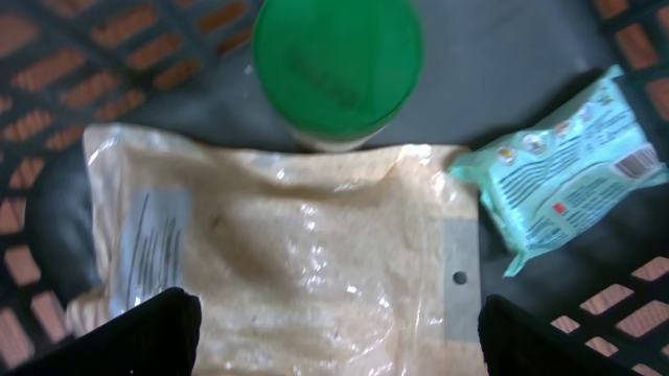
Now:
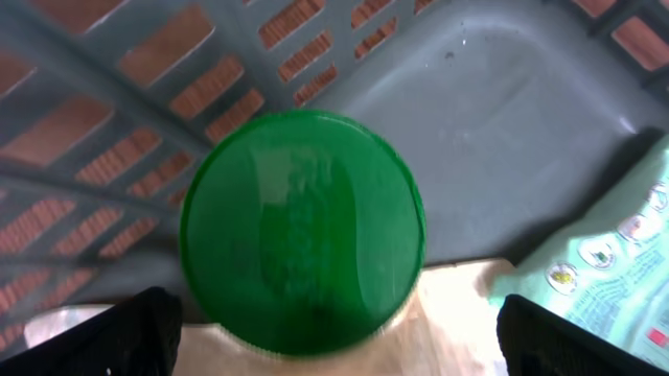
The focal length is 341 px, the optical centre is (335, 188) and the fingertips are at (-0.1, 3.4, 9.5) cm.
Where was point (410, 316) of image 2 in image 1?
[390, 174]
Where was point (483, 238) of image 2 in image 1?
[455, 133]
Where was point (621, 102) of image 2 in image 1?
[581, 44]
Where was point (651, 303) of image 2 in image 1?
[561, 186]
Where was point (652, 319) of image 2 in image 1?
[560, 196]
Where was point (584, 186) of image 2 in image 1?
[538, 105]
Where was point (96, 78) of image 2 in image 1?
out of view
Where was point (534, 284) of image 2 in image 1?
[485, 156]
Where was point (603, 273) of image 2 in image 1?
[534, 155]
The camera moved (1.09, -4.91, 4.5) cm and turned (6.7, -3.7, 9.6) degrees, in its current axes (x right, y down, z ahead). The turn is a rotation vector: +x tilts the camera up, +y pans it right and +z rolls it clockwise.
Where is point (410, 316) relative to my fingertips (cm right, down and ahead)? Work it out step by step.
In image 1: (390, 174)
Lens distortion: small
Without the rotation = (390, 174) rotated by (-6.7, 3.7, -9.6) degrees = (413, 203)
Disparity in y = 203 - 316 = -113 px
Pixels from centre = 203 - 188 = 15 px
Depth = (focal length * move down - pixels from centre * move ahead) / disparity = (341 * (-4.91) - 15 * 4.5) / (-113) = (-1674.31 - 67.5) / (-113) = -1741.81 / (-113) = 15.4 cm
Right of the camera = (x - centre x) * depth / focal length = (410 - 335) * 15.4 / 341 = 3.4 cm
Down from the camera = (y - centre y) * depth / focal length = (316 - 188) * 15.4 / 341 = 5.8 cm
Offset = (right, down, depth) - fingertips = (3.4, 5.8, 15.4) - (-0.1, 3.4, 9.5) = (3.5, 2.4, 5.9) cm
Would the fingertips close on that exact spot? no
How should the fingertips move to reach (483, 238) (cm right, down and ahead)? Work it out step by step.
In image 1: (455, 133)
Lens distortion: small
Without the rotation = (455, 133) rotated by (-6.7, 3.7, -9.6) degrees = (470, 151)
Disparity in y = 151 - 238 = -87 px
Pixels from centre = 151 - 188 = -37 px
Depth = (focal length * move down - pixels from centre * move ahead) / disparity = (341 * (-4.91) - (-37) * 4.5) / (-87) = (-1674.31 - (-166.5)) / (-87) = -1507.81 / (-87) = 17.3 cm
Right of the camera = (x - centre x) * depth / focal length = (483 - 335) * 17.3 / 341 = 7.5 cm
Down from the camera = (y - centre y) * depth / focal length = (238 - 188) * 17.3 / 341 = 2.5 cm
Offset = (right, down, depth) - fingertips = (7.5, 2.5, 17.3) - (-0.1, 3.4, 9.5) = (7.6, -0.9, 7.8) cm
Would the fingertips close on that exact spot? no
